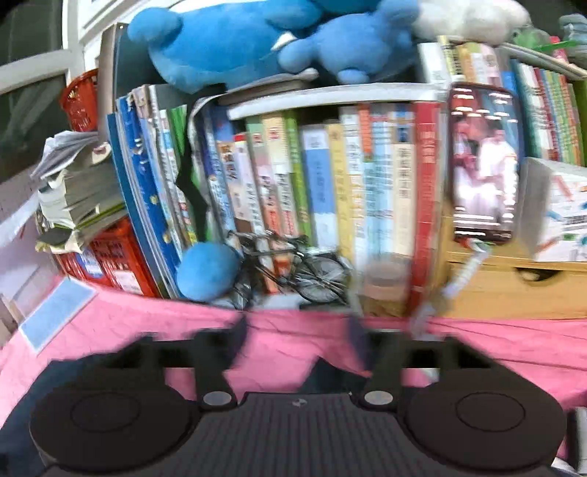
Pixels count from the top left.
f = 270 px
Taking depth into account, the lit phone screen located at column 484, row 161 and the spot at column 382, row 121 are 107 millimeters apart.
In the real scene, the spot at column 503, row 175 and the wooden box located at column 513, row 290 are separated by 116 millimeters, point to point.
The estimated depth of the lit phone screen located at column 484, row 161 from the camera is 210 millimeters.
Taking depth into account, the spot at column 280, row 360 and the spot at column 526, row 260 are 275 millimeters apart.
